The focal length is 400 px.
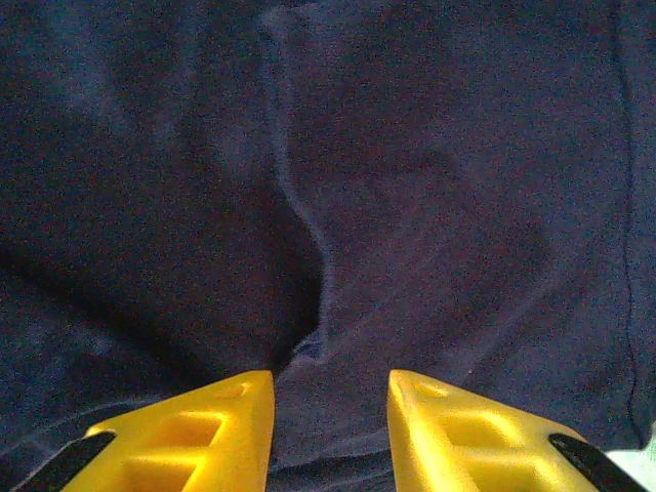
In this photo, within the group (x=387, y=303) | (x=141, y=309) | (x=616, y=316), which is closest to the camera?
(x=141, y=309)

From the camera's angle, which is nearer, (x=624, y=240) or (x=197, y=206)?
(x=197, y=206)

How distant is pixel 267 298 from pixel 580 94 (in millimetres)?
118

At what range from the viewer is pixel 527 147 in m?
0.131

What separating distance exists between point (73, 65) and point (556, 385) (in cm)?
23.0

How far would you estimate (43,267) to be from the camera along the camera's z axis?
10.1 centimetres

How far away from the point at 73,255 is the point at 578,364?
217mm

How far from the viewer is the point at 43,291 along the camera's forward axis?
0.344 feet

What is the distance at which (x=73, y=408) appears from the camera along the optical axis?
0.404 feet

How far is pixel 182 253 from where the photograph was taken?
0.366 ft

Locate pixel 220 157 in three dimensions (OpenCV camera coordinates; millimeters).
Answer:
(-26, -22, 101)

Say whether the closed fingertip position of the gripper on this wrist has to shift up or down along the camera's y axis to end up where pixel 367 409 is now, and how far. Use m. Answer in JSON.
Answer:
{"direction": "down", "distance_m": 0.036}

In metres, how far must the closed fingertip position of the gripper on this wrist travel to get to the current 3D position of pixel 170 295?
0.055

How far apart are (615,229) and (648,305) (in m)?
0.049

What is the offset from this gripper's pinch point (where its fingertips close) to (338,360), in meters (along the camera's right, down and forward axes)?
(0.003, 0.010, 0.059)

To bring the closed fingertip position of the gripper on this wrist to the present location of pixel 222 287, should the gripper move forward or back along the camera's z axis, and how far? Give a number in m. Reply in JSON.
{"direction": "forward", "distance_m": 0.027}

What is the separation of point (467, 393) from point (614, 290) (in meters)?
0.143

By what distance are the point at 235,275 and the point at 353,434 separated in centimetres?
9.9

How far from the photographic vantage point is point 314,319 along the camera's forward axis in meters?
0.139

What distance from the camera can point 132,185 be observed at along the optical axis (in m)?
0.098

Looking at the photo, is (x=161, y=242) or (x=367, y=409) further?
(x=367, y=409)

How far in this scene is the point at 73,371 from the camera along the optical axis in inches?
4.65

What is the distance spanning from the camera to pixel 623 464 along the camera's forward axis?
22.7 cm

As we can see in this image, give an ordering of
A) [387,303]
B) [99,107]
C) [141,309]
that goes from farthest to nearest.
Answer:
[387,303] > [141,309] > [99,107]

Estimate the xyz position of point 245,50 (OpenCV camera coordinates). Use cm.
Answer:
(-1.8, -4.4, 9.1)

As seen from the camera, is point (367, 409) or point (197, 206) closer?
point (197, 206)

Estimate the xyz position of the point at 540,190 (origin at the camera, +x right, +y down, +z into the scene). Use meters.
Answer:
(0.076, -0.020, 0.141)
